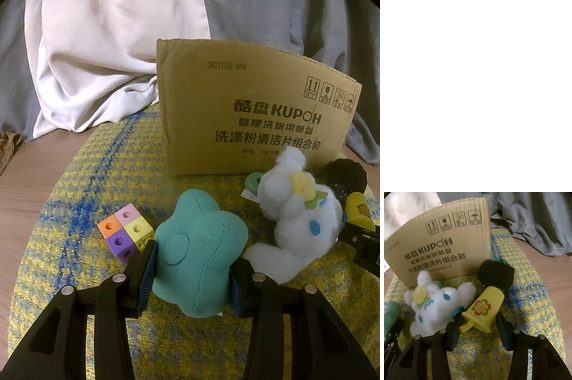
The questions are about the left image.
Hey, which is nearer the camera, the cardboard box at <249, 117> or point <200, 349>?
Answer:
point <200, 349>
Let me know the depth of the white plush bunny at <298, 217>.
Answer:
about 11.4 centimeters
Which is the closer of the two, the teal star-shaped plush at <199, 257> or point <90, 259>?
Answer:
the teal star-shaped plush at <199, 257>
How much distance separates the camera from point <133, 76>?
Answer:
about 34.5 centimeters
For this photo, is point <253, 132> or point <292, 269> closer to the camera?
Answer:
point <292, 269>
Is distance camera to point <199, 137> smaller than 30 centimeters? True or false?
Answer:
true
